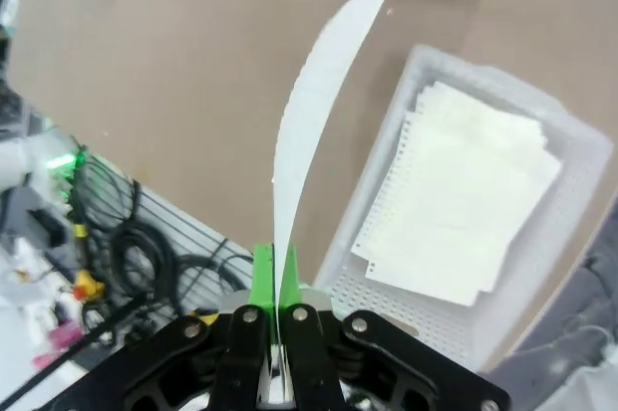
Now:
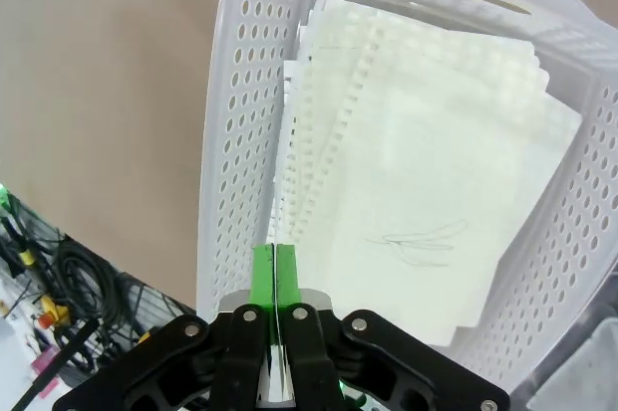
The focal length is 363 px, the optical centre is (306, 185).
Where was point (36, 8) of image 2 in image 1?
[198, 21]
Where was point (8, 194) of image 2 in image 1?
[74, 169]
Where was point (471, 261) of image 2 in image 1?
[491, 244]
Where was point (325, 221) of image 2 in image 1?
[408, 209]
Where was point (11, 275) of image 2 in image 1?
[49, 245]
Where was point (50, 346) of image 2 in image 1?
[70, 321]
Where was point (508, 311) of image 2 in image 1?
[512, 276]
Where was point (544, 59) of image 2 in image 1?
[543, 130]
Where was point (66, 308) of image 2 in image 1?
[103, 284]
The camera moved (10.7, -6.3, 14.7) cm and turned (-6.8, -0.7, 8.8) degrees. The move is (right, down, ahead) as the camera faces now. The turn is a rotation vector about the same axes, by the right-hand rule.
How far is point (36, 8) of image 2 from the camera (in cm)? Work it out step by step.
Same point in image 1: (198, 21)
Lens distortion: too large to triangulate
Depth ≈ 27.2 cm
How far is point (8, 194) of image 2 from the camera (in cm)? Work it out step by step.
Same point in image 1: (74, 169)
Lens distortion: too large to triangulate
Depth ≈ 63.2 cm
